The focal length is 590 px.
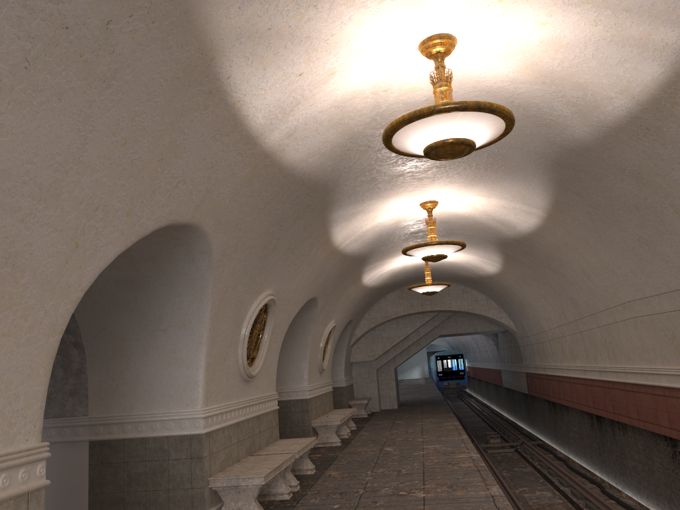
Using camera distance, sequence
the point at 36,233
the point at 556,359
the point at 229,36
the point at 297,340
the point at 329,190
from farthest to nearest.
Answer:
1. the point at 556,359
2. the point at 297,340
3. the point at 329,190
4. the point at 229,36
5. the point at 36,233

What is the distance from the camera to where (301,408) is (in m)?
12.0

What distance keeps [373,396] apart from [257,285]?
1337 centimetres

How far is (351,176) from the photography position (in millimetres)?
7135

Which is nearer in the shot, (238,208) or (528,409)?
(238,208)

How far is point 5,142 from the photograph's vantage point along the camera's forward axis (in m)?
2.86

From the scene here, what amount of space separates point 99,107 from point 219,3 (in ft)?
2.95

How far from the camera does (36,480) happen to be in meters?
3.52

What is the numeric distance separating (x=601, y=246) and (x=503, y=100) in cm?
357

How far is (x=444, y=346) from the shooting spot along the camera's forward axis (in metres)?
54.4

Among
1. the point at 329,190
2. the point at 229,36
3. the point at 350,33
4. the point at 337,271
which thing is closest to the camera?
the point at 229,36

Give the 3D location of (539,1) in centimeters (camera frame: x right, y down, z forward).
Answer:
(139, -176, 410)

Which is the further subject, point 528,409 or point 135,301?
point 528,409

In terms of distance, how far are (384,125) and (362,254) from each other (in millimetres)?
5430

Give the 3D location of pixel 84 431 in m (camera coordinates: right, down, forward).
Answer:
(-2.77, 1.92, 6.38)

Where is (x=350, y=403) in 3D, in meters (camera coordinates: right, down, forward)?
(0.32, 4.57, 18.15)

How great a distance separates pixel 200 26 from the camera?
3.43m

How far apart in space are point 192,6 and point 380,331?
55.3ft

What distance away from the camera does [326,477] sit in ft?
27.9

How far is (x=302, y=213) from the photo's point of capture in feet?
23.7

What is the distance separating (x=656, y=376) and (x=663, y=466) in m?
1.45

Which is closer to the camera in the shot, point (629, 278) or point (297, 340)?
point (629, 278)

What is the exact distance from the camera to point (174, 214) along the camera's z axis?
4.69m
